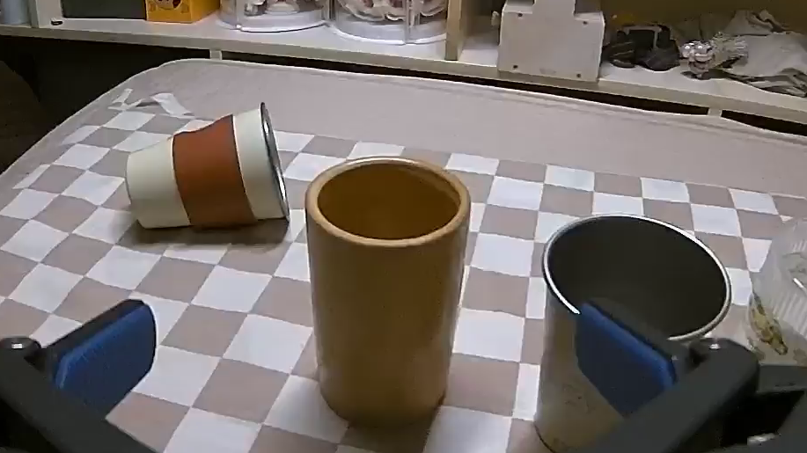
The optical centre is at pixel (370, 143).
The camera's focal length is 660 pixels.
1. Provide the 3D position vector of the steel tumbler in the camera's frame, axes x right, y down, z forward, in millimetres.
(138, 62, 290)
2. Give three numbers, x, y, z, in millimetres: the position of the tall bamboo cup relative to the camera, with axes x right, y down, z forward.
(7, 60, 266)
